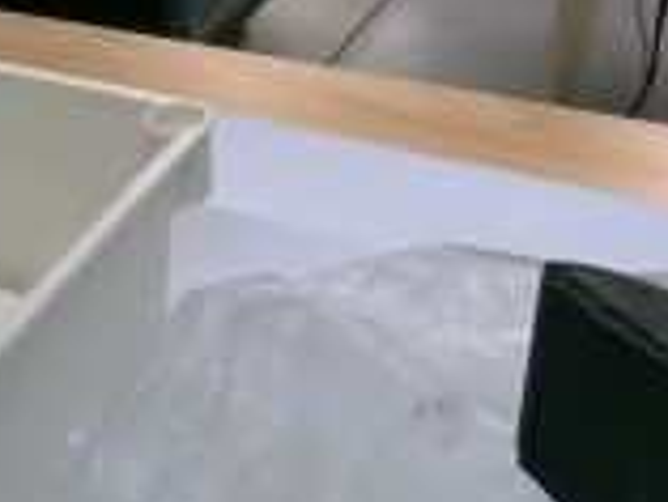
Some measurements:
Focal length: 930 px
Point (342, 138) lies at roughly 44 cm from the camera.
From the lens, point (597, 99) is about 183 cm away.
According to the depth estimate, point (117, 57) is 49 cm from the camera.
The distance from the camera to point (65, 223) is 29 cm.
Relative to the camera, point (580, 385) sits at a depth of 10 cm.
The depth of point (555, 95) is 167 cm.
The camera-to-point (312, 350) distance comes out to 30 cm.
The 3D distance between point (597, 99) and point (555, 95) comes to 20 cm.
